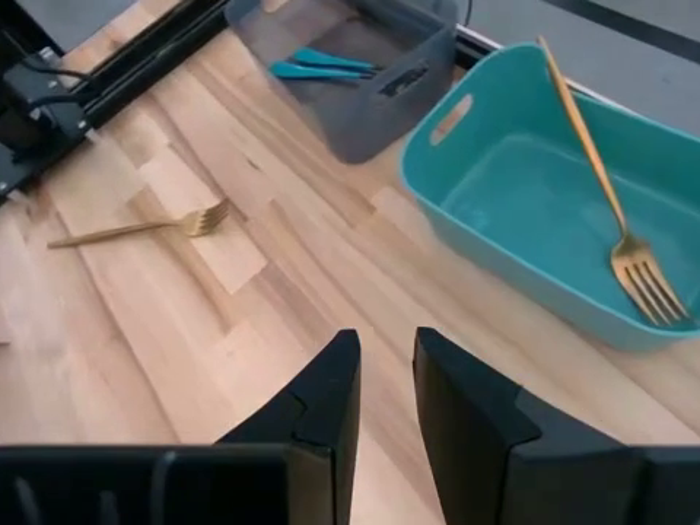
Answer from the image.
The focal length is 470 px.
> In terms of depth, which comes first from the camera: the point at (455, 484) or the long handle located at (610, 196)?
point at (455, 484)
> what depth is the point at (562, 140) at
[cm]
35.9
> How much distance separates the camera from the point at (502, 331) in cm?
32.0
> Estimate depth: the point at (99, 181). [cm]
50.1
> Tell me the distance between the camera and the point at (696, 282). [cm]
29.8
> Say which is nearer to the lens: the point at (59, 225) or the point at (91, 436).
point at (91, 436)
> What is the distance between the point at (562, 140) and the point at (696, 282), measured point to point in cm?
13.5
